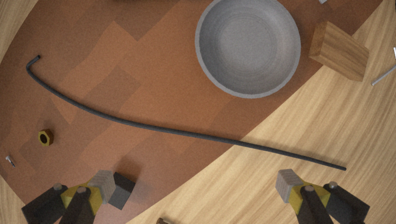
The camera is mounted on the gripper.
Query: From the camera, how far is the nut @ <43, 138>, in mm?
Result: 165
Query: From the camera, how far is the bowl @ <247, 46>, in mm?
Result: 151
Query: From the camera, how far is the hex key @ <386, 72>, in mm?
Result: 159
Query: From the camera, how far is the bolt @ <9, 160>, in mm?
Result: 170
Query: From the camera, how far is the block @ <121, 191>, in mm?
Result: 164
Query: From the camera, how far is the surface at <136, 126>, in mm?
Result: 164
